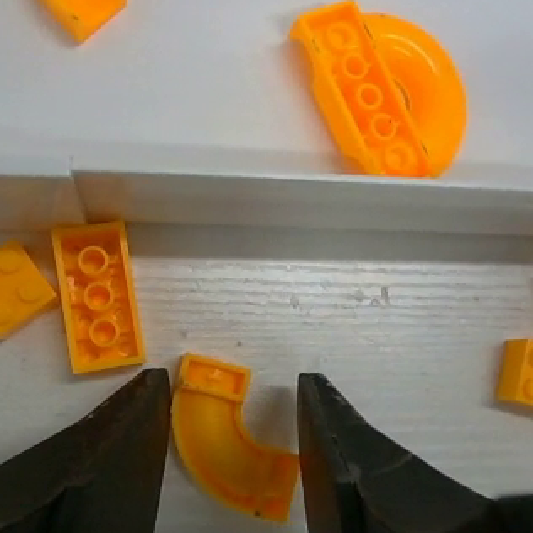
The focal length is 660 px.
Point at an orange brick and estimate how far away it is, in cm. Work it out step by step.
Position in the image: (100, 294)
Opposite edges: (87, 227), (109, 370)
Span in the image = sqrt((109 - 87)^2 + (370 - 227)^2) = 145 px
True span ≈ 3.2 cm
Distance = focal length * true span / span in the image = 660 * 3.2 / 145 = 14.6 cm
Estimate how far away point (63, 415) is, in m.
0.150
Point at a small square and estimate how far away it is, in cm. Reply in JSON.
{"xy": [5, 287], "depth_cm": 14.3}
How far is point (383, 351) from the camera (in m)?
0.166
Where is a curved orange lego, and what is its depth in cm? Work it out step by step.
Position in the image: (231, 444)
Opposite edges: (181, 358), (273, 520)
Span in the image = sqrt((273 - 181)^2 + (520 - 358)^2) = 186 px
True span ≈ 4.4 cm
Distance = focal length * true span / span in the image = 660 * 4.4 / 186 = 15.6 cm
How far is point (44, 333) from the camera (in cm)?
15.2
